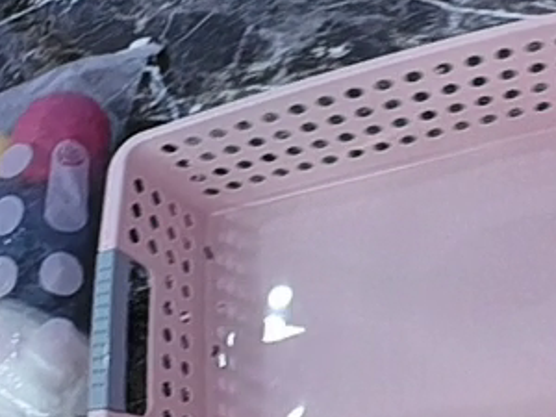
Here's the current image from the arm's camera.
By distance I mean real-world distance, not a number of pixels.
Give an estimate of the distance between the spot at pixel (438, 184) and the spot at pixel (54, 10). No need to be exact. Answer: approx. 45 cm
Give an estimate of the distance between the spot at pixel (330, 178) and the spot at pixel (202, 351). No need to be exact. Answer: approx. 12 cm
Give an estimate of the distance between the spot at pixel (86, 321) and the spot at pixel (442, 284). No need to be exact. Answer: approx. 19 cm
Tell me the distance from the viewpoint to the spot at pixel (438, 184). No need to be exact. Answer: approx. 34 cm
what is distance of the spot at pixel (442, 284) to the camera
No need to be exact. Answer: approx. 31 cm
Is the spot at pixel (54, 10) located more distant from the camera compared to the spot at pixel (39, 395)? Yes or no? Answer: yes
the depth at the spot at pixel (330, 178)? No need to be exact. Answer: approx. 36 cm
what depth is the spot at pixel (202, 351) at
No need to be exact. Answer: approx. 34 cm
